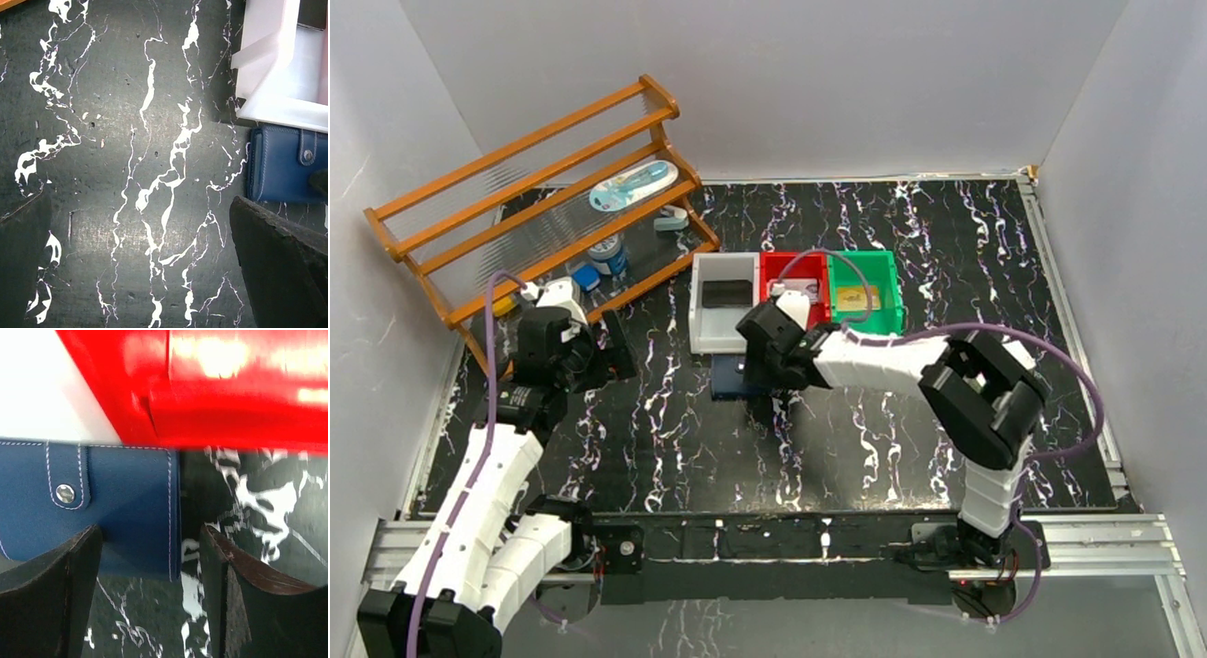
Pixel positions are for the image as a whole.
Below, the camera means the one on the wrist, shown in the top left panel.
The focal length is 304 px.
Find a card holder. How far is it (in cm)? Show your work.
Pixel: (281, 168)
Edge pixels: (290, 202), (299, 129)
Span in the image = √((299 - 290)² + (202 - 129)²) = 74 px
True span ≈ 7.3 cm
Distance from the camera = focal length · true span / span in the image = 304 · 7.3 / 74 = 30.0 cm
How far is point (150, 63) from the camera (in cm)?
27.9
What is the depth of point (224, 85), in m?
0.30
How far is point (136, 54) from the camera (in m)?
0.28
